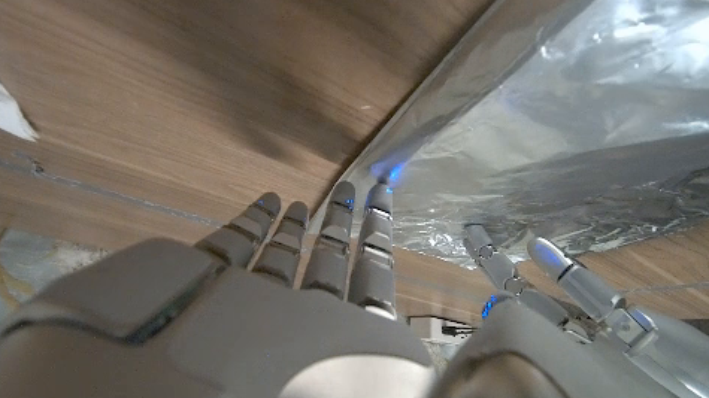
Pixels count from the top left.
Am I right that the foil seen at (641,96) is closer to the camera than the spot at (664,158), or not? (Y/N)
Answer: Y
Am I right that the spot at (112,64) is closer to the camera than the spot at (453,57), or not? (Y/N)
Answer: N
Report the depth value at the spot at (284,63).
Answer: 0.147m
